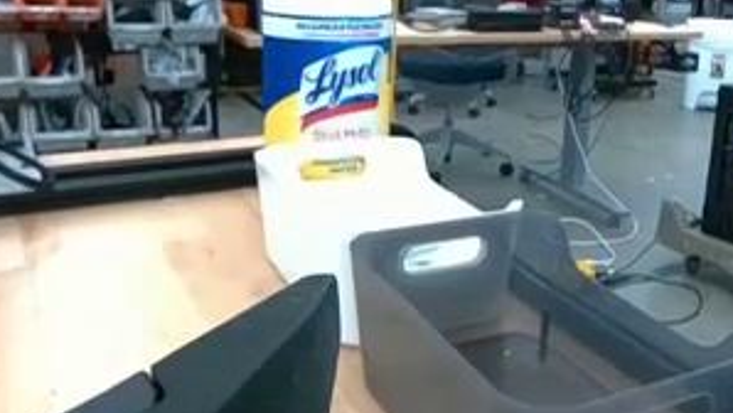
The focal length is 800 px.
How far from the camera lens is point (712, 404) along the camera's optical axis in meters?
0.32

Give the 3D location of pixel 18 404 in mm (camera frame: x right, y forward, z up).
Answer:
(-175, 430, -100)

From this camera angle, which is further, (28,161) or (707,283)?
(707,283)

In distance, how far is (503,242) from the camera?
482 millimetres

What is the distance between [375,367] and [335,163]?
26.1cm

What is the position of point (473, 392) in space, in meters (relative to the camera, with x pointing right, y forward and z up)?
(0.042, 0.304, -0.071)

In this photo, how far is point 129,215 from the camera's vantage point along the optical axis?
709 millimetres

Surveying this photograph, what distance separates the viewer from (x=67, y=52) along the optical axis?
2.26 metres

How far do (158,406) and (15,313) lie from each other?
0.51m

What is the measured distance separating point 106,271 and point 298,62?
0.21m

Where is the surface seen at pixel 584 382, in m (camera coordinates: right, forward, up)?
(0.126, 0.445, -0.101)

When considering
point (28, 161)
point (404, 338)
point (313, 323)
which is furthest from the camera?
point (28, 161)

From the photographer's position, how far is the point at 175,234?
66.2cm

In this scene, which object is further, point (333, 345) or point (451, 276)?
point (451, 276)

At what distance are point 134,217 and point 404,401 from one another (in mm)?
396

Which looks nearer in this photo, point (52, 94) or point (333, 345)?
point (333, 345)

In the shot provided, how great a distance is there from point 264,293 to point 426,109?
3821 millimetres

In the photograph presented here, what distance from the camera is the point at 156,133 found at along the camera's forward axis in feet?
7.67

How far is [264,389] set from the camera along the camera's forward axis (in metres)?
0.08

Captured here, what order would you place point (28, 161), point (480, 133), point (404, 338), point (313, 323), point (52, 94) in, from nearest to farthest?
1. point (313, 323)
2. point (404, 338)
3. point (28, 161)
4. point (52, 94)
5. point (480, 133)

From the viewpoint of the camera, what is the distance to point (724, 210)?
248.0 centimetres

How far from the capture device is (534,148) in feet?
12.87

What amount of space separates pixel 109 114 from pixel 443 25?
1113mm
